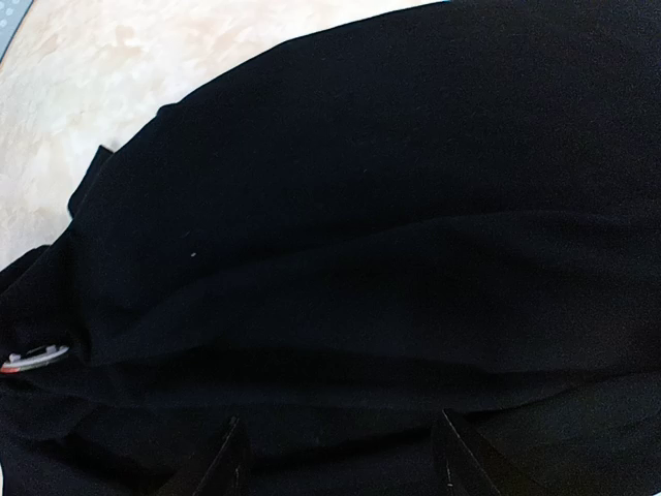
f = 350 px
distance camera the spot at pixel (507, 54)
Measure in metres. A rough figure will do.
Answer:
0.16
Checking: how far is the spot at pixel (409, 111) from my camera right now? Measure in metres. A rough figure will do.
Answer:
0.16
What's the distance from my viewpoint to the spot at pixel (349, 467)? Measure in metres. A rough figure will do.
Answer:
0.15
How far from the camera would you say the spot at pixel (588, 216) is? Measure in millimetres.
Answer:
143
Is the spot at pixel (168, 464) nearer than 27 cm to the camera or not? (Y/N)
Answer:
Y
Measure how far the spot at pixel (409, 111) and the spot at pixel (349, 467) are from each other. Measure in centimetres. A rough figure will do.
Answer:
18
